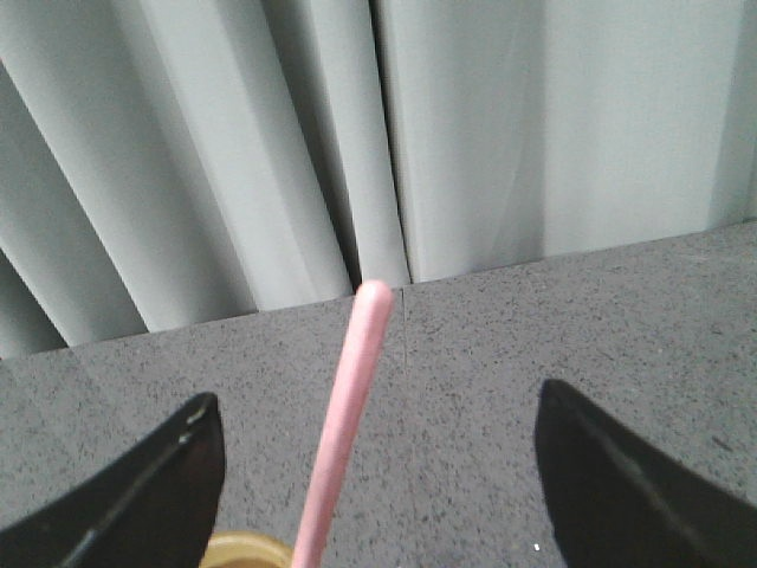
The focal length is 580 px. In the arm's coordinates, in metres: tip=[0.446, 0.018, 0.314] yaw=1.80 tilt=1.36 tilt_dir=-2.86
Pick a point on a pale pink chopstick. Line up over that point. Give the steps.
Pale pink chopstick: at (371, 307)
Where the gripper would land: below the image
Error right in the image ≈ 0.000 m
Error up in the image ≈ 0.029 m
Image right, in the arm's axes = (cos(yaw), sin(yaw)) = (cos(1.80), sin(1.80)) = (-0.227, 0.974)
Image up, in the arm's axes = (-sin(yaw), cos(yaw)) = (-0.974, -0.227)
Move = error right × image right + error up × image up = 0.000 × (-0.227, 0.974) + 0.029 × (-0.974, -0.227) = (-0.028, -0.007) m
Target = tip + move = (0.446, 0.018) + (-0.028, -0.007) = (0.418, 0.011) m
Distance to move = √((-0.028)² + (-0.007)²) = 0.029 m
Already lined up (within 0.02 m)? 0.029 ≥ 0.02, so no
